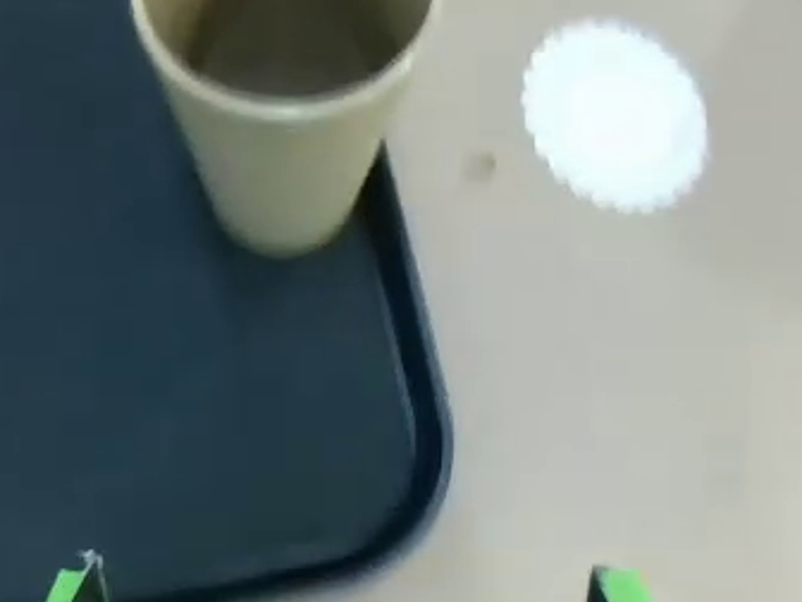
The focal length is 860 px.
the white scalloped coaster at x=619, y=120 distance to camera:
15.6in
